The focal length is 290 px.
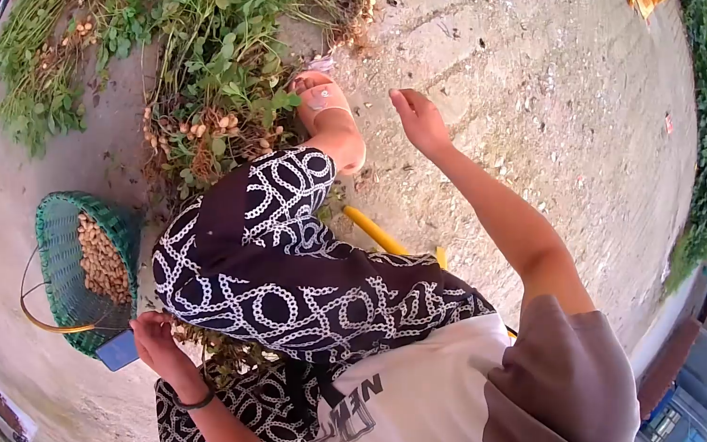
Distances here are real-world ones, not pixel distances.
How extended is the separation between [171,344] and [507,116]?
107.0 centimetres

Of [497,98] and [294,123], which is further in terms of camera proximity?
[497,98]

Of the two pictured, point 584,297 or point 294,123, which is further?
point 294,123

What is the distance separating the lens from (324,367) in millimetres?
437

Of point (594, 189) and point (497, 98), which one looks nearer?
point (497, 98)

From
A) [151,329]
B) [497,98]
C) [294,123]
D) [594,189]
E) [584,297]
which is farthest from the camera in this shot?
[594,189]

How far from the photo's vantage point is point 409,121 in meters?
0.404

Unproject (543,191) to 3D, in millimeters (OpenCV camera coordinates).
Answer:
(780, -121, 1006)

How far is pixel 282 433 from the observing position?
39.3cm

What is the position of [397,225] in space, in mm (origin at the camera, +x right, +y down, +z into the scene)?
(125, 12, 821)

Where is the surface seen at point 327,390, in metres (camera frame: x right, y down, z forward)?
(-0.039, 0.255, 0.384)

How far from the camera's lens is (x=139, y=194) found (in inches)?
23.37

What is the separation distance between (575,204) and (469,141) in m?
0.820

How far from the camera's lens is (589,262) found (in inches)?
54.16

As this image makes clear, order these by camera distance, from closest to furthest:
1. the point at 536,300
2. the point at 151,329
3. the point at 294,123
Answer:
1. the point at 536,300
2. the point at 151,329
3. the point at 294,123

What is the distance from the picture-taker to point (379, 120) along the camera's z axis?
708 mm

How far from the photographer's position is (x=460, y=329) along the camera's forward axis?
357 millimetres

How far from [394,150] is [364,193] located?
0.139 m

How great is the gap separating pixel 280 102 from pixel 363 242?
486 mm

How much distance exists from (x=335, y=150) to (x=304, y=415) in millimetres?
464

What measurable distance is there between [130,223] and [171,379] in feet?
1.255

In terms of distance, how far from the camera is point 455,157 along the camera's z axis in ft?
1.248

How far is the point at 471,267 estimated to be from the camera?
3.203ft
